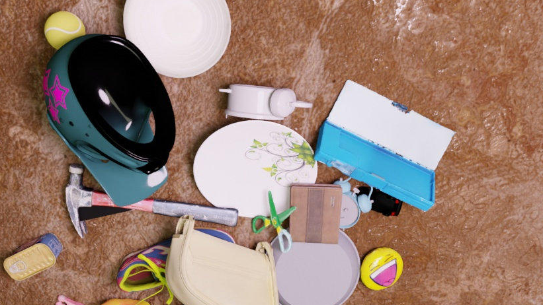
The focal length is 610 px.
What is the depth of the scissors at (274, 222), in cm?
116.6
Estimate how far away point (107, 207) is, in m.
1.146
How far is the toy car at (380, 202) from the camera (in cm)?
119.0
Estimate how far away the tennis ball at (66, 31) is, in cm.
102.0
